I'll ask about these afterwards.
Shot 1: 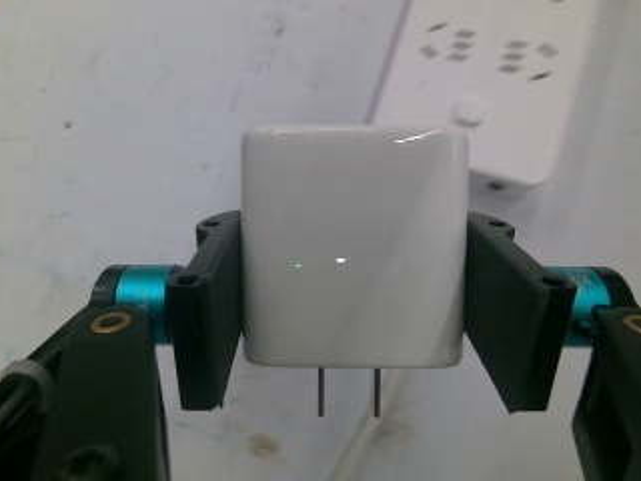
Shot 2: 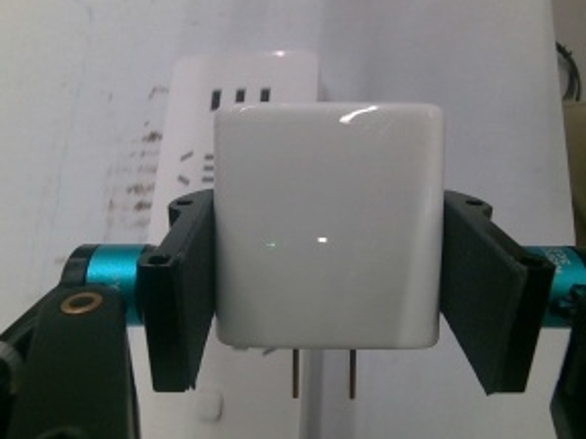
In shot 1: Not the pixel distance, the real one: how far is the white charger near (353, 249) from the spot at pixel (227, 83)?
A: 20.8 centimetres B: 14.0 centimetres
A
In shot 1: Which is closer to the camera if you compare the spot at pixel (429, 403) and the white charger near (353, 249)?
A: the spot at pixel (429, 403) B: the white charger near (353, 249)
B
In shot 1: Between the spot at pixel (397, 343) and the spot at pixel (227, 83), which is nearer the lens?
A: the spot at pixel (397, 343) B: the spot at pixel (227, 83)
A
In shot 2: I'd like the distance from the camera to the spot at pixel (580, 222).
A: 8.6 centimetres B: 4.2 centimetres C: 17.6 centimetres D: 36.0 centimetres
D
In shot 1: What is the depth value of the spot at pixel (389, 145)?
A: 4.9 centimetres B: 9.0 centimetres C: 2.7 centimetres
B
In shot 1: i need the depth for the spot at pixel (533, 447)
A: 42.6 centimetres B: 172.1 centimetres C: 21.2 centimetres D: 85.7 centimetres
C
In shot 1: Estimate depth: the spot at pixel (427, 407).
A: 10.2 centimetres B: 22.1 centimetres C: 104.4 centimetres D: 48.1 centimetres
B
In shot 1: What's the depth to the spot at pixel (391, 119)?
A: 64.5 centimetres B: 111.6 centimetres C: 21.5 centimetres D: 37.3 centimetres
C
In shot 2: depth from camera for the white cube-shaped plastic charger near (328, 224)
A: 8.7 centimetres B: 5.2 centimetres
A
